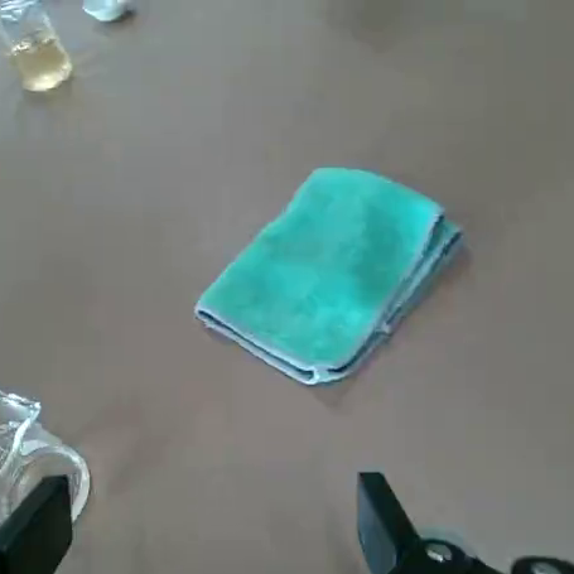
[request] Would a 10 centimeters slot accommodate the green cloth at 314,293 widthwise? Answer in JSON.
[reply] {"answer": false}
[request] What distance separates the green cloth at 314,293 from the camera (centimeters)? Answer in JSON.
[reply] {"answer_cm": 30.4}
